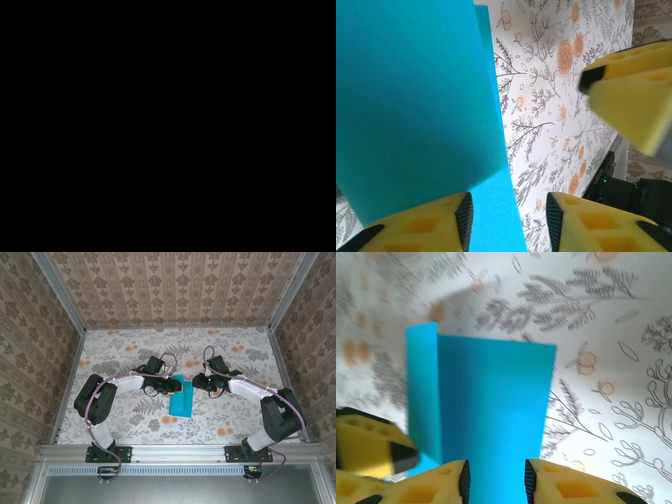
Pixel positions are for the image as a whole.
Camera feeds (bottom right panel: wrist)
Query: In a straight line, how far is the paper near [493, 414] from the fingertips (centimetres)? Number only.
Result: 8.1
